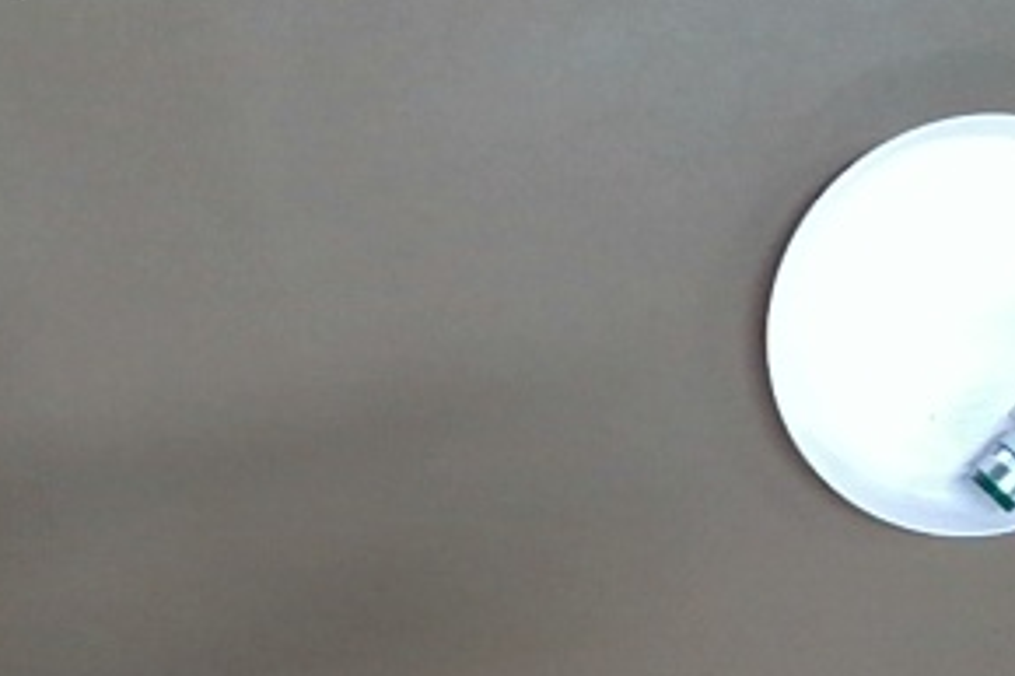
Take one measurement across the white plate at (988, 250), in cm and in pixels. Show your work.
Actual span ≈ 18.4 cm
Edge pixels: (980, 117), (980, 534)
Apparent span = 534 − 117 = 417 px
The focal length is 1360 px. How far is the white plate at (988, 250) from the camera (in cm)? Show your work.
Depth = focal length × actual span ÷ apparent span = 1360 × 18.4 ÷ 417 = 60.0 cm
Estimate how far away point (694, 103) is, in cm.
59.1
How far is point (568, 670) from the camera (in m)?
0.650
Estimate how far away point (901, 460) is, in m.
0.619
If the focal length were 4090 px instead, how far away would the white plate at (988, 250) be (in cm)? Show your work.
Depth = focal length × actual span ÷ apparent span = 4090 × 18.4 ÷ 417 = 180.5 cm
